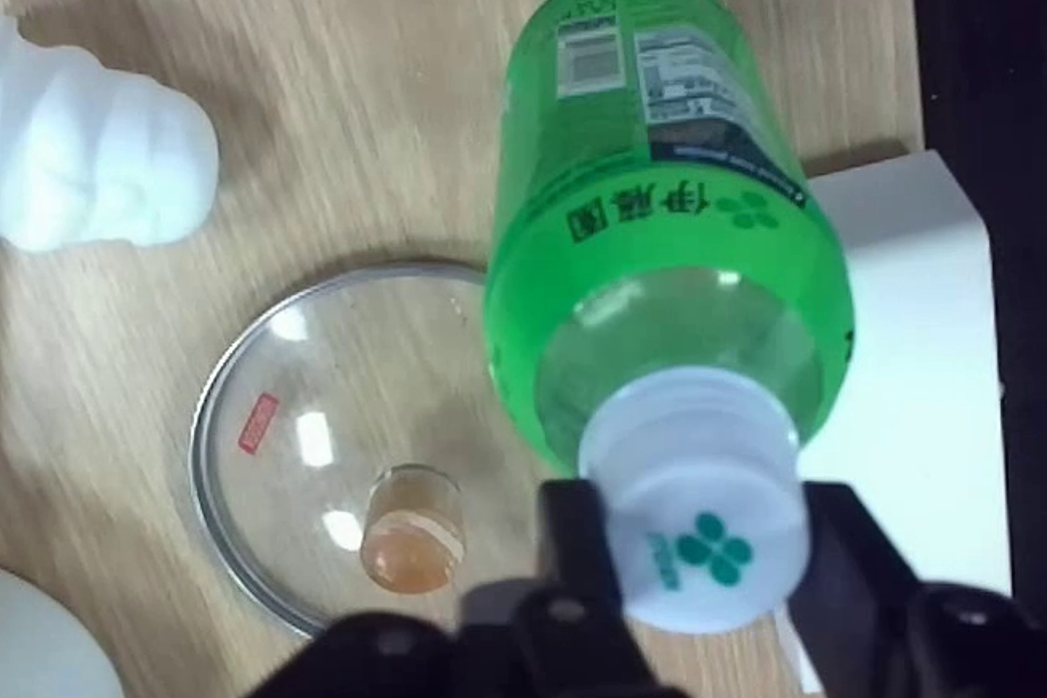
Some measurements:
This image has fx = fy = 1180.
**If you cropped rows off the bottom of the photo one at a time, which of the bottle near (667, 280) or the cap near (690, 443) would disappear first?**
the cap

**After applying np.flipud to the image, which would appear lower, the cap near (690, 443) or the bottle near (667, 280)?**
the bottle

